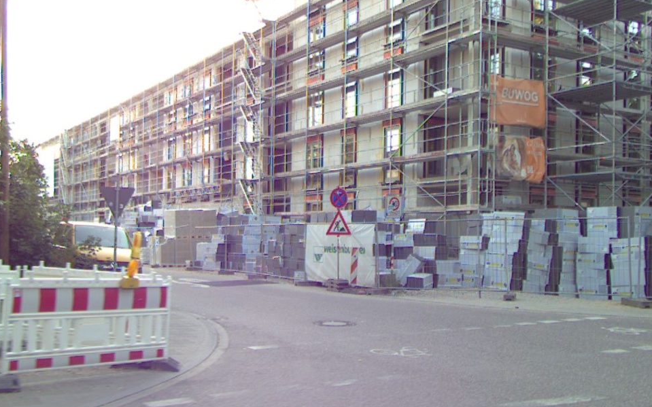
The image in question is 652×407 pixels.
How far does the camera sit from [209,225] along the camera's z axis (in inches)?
1388

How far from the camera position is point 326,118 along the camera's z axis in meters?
32.0

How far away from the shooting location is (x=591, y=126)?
30802 mm

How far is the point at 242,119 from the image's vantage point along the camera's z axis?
41.0m

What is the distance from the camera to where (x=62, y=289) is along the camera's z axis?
7.08 m

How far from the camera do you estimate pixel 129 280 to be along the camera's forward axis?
25.1ft

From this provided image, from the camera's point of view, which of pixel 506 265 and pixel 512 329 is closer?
pixel 512 329

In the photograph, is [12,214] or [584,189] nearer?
[12,214]

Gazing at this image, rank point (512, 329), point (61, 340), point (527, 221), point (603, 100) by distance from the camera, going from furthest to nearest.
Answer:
1. point (603, 100)
2. point (527, 221)
3. point (512, 329)
4. point (61, 340)

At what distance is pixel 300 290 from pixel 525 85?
13300 mm

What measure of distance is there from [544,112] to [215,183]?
73.9ft

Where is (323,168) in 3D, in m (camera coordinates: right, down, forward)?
(-0.18, -1.67, 33.77)

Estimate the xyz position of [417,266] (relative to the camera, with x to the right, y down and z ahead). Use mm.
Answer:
(2753, 1893, 21296)

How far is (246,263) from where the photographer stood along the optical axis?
89.9 feet

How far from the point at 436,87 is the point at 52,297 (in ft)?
71.0

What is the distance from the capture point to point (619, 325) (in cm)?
1277

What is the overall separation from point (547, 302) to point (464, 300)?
71.8 inches

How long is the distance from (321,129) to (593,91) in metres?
12.2

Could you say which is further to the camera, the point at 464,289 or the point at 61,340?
the point at 464,289

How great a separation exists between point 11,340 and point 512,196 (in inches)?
875

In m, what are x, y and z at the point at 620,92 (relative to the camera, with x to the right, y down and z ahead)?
(10.98, -4.03, 27.68)

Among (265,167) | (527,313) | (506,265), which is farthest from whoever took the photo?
(265,167)

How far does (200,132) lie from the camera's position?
45821 millimetres
